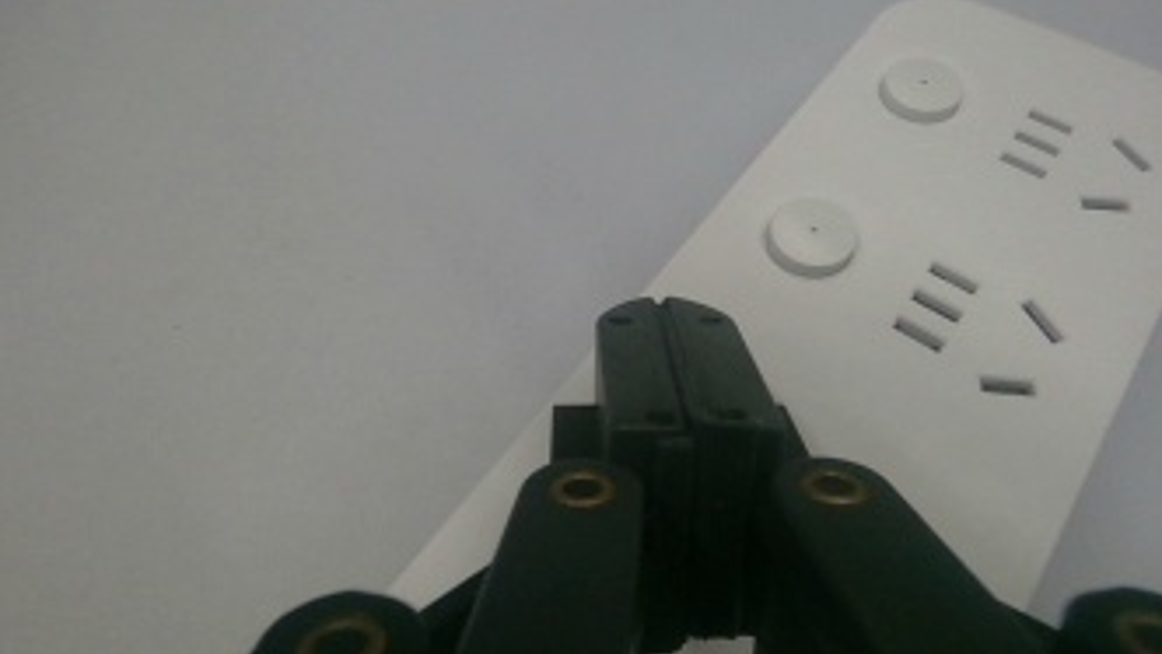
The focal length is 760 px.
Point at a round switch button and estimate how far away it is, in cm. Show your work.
Pixel: (922, 92)
Opposite edges: (880, 90), (960, 90)
Size in pixels = 960 − 880 = 80 px
Real size ≈ 1.5 cm
Depth = focal length × real size ÷ size in pixels = 760 × 1.5 ÷ 80 = 14.2 cm
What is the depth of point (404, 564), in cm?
13.1
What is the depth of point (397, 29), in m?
0.205
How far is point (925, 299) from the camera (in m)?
0.118
